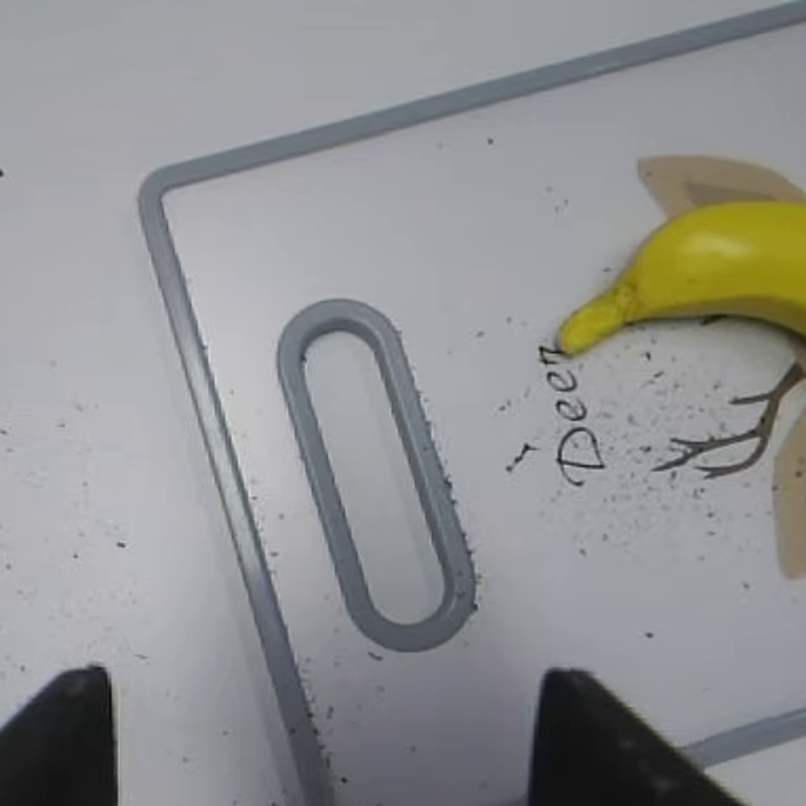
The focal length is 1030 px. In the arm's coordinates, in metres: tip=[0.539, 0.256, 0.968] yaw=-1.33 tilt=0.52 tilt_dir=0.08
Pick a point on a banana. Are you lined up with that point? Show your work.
Banana: at (802, 268)
Going straight down, the gripper lands at: (258, 676)
Error right in the picture ≈ 0.153 m
Error up in the picture ≈ 0.119 m
Picture right, in the arm's axes = (cos(yaw), sin(yaw)) = (cos(-1.33), sin(-1.33)) = (0.238, -0.971)
Picture up, in the arm's axes = (-sin(yaw), cos(yaw)) = (0.971, 0.238)
Move = error right × picture right + error up × picture up = 0.153 × (0.238, -0.971) + 0.119 × (0.971, 0.238) = (0.152, -0.120) m
Goal = tip + move = (0.539, 0.256) + (0.152, -0.120) = (0.691, 0.136) m
Distance to move = √(0.152² + (-0.120)²) = 0.194 m
Lined up (within 0.02 m)? 0.194 ≥ 0.02, so no
